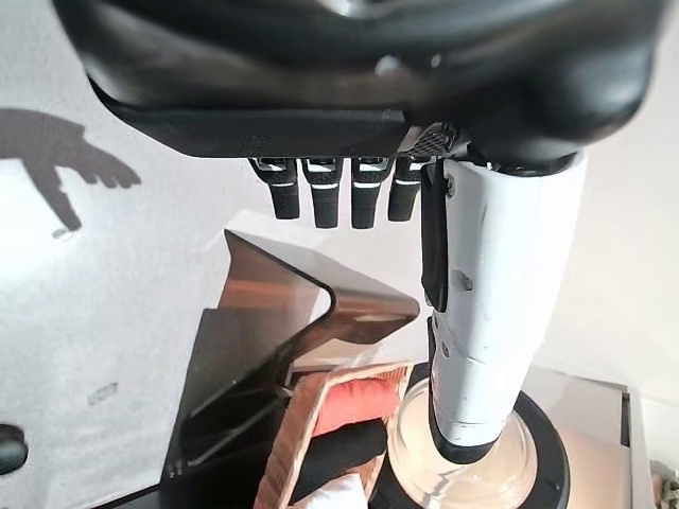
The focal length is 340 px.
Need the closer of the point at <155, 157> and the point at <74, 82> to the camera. The point at <74, 82>.
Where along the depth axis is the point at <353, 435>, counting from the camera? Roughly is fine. 21 inches.
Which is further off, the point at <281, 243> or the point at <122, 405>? The point at <281, 243>.
